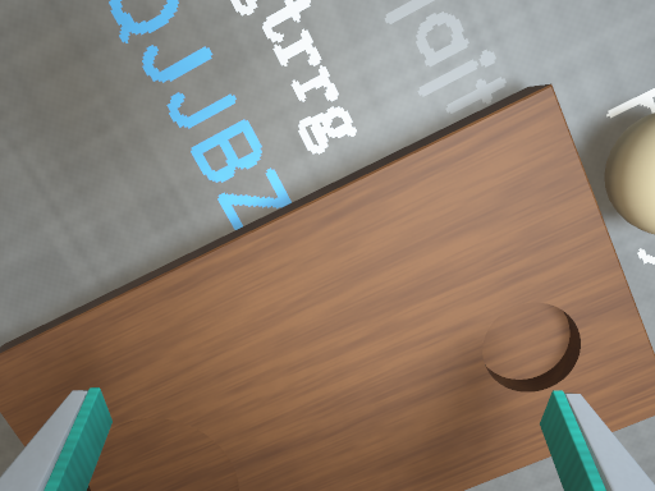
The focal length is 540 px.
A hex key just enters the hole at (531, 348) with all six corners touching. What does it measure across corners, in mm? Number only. 25
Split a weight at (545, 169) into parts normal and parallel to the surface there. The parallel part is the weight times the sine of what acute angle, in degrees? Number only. 0
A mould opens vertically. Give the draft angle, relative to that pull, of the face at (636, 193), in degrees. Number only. 27
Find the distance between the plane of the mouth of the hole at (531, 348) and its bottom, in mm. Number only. 7
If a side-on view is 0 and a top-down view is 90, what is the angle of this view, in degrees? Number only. 76
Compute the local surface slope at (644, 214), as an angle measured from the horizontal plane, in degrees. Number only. 64
